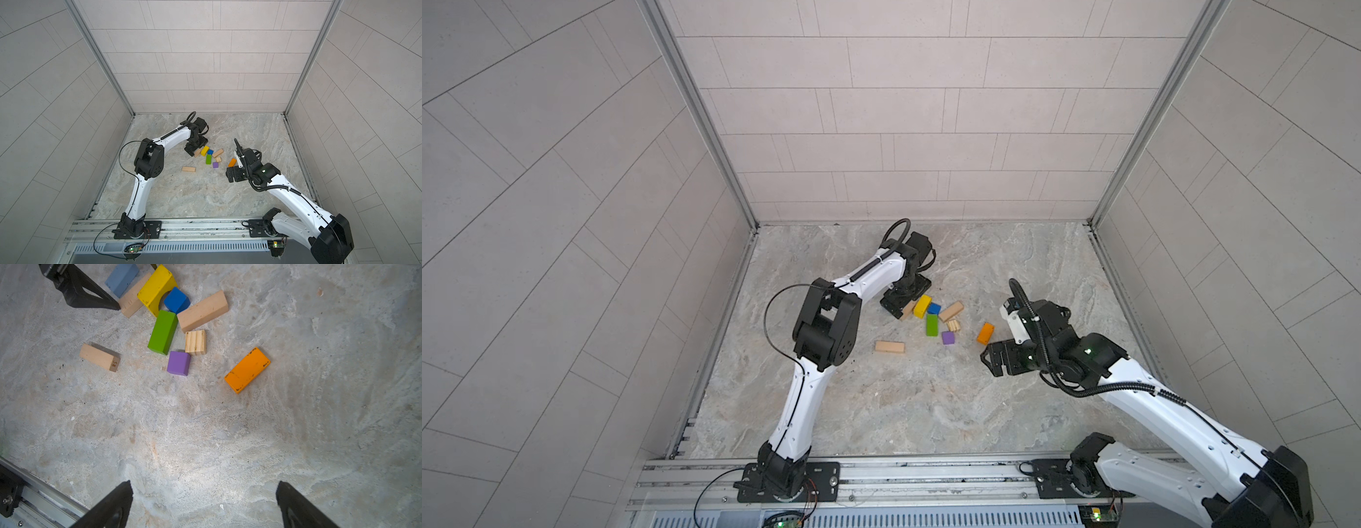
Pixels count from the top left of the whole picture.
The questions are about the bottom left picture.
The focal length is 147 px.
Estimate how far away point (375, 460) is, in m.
0.174
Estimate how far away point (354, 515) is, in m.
0.175
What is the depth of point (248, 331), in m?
0.216
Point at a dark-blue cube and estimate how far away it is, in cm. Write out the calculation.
Location: (176, 300)
Endpoints: (168, 294), (185, 309)
Apparent size = √((185 - 168)² + (309 - 294)²) = 23 px
Real size ≈ 3.4 cm
Depth = focal length · real size / apparent size = 147 · 3.4 / 23 = 21.7 cm
